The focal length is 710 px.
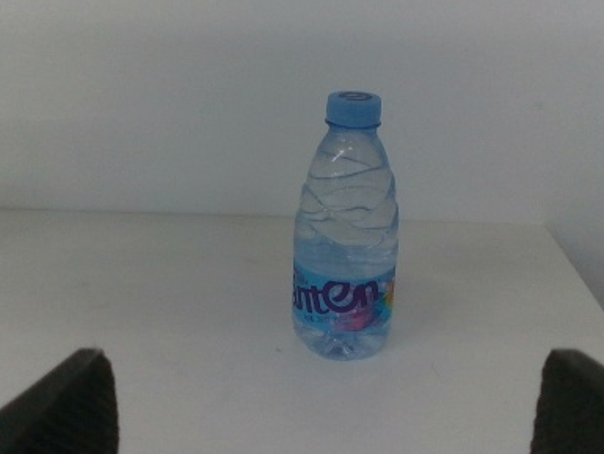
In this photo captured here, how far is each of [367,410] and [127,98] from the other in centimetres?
36.8

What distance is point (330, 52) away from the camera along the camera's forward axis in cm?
61.5

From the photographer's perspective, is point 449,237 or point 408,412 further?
point 449,237

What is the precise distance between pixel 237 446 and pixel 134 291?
0.621 ft

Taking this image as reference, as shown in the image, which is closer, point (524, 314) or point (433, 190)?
point (524, 314)

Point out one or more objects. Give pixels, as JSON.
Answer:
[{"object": "water bottle", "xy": [344, 239]}]

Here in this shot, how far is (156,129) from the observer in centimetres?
64.9

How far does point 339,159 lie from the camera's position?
16.67 inches

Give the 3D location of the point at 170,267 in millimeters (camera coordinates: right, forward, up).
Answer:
(-106, 574, -33)

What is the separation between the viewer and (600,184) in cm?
66.0

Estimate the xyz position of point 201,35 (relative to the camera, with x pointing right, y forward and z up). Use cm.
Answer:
(-8.7, 61.0, 16.6)

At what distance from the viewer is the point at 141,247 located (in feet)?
1.989

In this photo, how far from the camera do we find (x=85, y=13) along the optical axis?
1.984ft

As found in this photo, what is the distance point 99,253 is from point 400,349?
0.269 m

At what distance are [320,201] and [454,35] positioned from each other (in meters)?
0.259

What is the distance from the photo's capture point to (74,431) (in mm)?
98

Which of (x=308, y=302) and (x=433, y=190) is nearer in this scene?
(x=308, y=302)

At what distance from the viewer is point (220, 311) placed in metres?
0.512
